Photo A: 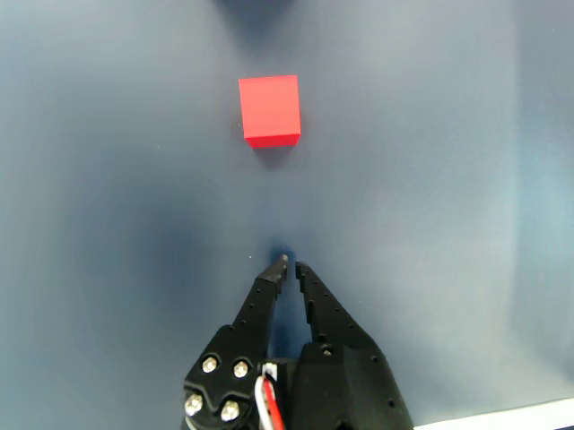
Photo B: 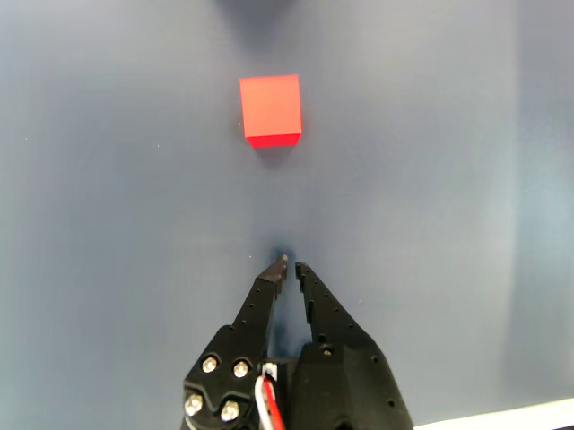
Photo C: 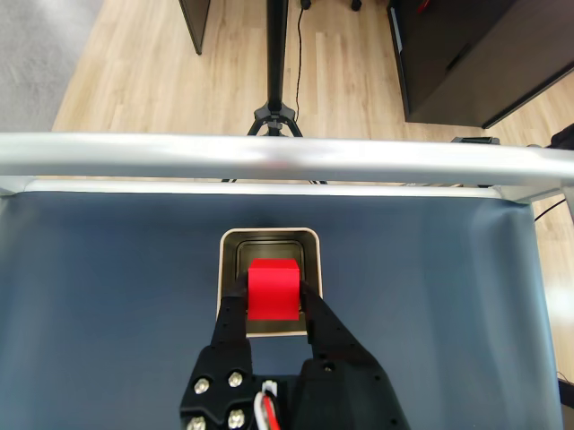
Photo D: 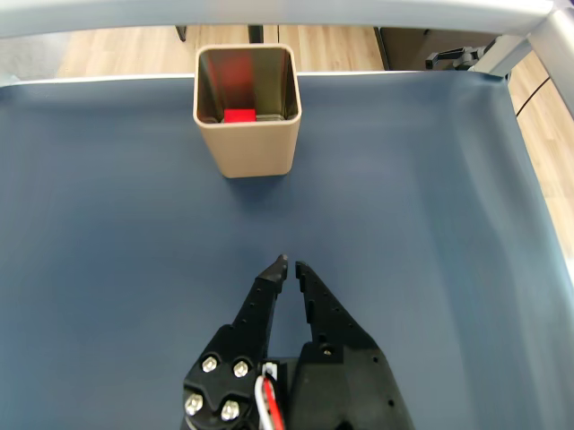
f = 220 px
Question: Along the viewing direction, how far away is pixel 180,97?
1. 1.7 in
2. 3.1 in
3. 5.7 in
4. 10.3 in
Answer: 4

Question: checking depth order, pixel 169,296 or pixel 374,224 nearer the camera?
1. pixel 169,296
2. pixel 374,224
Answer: 1

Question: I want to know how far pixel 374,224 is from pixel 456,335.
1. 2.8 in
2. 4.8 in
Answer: 2

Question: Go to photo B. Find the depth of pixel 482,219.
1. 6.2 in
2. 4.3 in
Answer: 1

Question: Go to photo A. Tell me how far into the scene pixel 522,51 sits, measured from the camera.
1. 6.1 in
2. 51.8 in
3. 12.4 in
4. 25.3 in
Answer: 1

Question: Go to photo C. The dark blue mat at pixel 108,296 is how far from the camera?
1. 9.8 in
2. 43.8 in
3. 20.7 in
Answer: 1

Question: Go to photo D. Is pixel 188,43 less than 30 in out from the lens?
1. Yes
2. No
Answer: 2

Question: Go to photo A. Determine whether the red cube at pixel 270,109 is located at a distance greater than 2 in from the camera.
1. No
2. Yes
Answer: 2

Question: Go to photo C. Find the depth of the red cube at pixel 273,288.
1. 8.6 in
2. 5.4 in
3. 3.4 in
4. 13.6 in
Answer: 2

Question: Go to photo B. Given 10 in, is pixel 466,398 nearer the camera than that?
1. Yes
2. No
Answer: 1

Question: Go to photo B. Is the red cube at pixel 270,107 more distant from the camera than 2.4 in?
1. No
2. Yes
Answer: 2

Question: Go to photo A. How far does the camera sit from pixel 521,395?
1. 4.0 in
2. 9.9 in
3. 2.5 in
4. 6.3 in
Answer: 4

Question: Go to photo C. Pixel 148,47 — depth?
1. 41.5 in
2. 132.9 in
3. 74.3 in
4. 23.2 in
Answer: 1

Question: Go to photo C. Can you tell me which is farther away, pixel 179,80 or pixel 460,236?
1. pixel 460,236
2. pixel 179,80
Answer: 2

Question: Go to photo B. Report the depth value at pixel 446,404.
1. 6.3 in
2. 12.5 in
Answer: 1

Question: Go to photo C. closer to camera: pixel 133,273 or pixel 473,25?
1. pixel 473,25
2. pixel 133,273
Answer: 2

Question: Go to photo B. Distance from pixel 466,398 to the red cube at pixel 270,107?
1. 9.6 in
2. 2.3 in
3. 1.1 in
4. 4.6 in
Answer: 1

